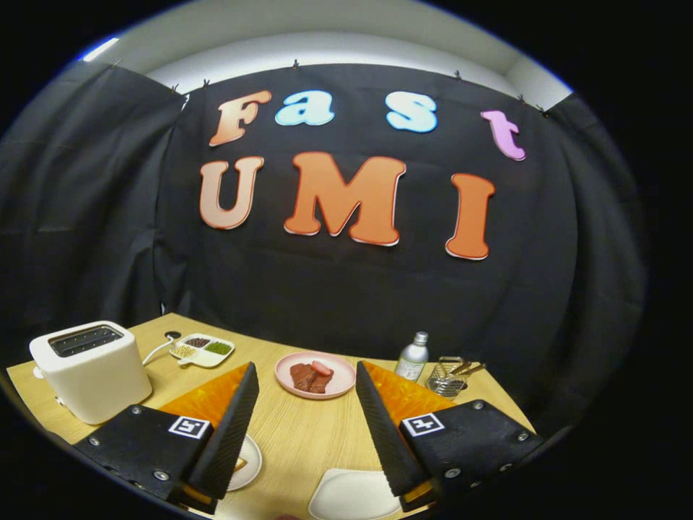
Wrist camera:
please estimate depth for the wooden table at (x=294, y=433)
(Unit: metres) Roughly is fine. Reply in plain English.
In this image, the depth of the wooden table at (x=294, y=433) is roughly 0.30 metres.
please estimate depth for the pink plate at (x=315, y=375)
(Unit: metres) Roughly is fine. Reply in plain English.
In this image, the depth of the pink plate at (x=315, y=375) is roughly 0.48 metres.
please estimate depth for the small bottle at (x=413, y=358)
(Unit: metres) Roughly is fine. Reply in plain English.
In this image, the depth of the small bottle at (x=413, y=358) is roughly 0.43 metres.
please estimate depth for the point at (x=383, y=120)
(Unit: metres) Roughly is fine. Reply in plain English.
In this image, the depth of the point at (x=383, y=120) is roughly 0.69 metres.
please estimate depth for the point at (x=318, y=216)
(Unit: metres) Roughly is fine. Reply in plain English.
In this image, the depth of the point at (x=318, y=216) is roughly 0.76 metres.
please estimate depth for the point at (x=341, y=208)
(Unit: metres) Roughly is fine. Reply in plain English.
In this image, the depth of the point at (x=341, y=208) is roughly 0.74 metres.
